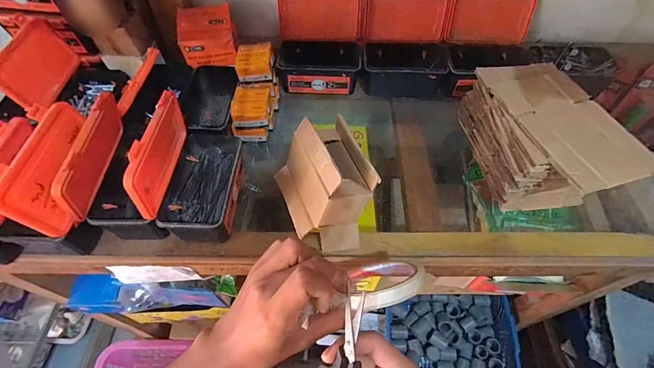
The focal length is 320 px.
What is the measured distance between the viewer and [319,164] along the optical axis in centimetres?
38.9

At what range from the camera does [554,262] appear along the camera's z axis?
422 millimetres

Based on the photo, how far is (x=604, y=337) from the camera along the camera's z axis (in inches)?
21.14

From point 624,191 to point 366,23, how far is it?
475mm

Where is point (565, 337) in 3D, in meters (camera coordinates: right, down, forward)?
(0.507, 0.326, 0.684)

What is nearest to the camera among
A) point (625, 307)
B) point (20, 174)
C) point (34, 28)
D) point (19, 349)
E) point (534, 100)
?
point (20, 174)

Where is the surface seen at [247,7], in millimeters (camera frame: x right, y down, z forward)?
(-137, -304, 553)

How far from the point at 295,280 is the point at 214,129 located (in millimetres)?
309

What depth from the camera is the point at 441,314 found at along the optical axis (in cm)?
78.8

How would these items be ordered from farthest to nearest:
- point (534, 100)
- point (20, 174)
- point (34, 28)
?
1. point (34, 28)
2. point (534, 100)
3. point (20, 174)

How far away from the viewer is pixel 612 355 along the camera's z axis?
520mm

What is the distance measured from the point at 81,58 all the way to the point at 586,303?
0.99m

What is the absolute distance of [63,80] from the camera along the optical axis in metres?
0.51

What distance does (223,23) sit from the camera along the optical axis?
1.720 ft

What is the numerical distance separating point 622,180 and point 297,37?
515mm

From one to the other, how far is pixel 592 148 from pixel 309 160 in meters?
0.33

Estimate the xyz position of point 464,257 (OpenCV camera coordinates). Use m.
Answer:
(0.179, 0.095, 0.419)

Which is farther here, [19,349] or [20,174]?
[19,349]

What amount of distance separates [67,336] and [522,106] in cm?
168.1

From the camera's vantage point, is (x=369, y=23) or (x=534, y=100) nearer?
(x=534, y=100)

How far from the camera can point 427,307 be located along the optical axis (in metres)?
0.81

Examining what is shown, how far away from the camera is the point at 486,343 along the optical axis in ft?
2.50
